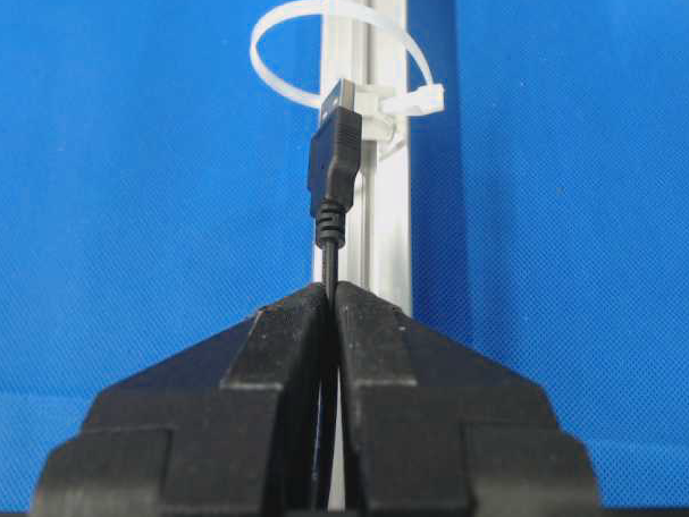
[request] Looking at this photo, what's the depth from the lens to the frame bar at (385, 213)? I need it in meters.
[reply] 0.225 meters
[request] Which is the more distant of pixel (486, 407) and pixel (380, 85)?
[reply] Pixel (380, 85)
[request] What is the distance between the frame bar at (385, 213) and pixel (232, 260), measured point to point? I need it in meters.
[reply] 0.054 meters
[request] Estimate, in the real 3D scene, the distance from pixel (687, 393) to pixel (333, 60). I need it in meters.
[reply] 0.151 meters
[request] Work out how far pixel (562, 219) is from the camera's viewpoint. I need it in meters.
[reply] 0.248 meters
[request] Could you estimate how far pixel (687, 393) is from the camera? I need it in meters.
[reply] 0.223 meters
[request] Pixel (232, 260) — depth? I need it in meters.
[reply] 0.242 meters
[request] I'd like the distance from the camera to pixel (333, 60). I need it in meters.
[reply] 0.241 meters
